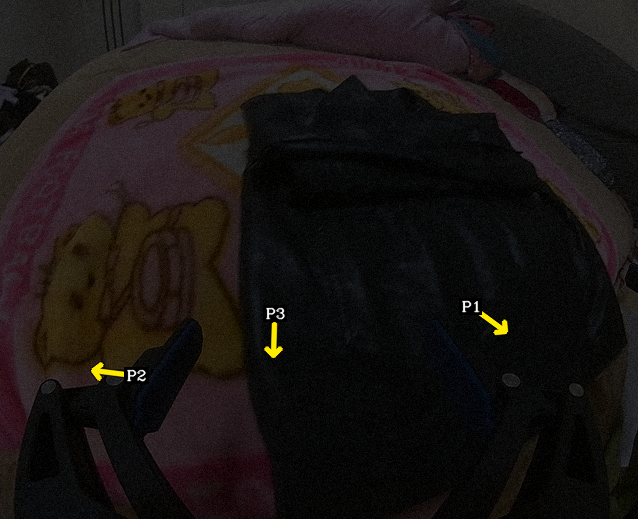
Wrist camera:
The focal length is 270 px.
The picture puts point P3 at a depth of 150 mm.
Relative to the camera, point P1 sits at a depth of 187 mm.
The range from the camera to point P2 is 132 mm.
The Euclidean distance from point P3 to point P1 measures 186 mm.
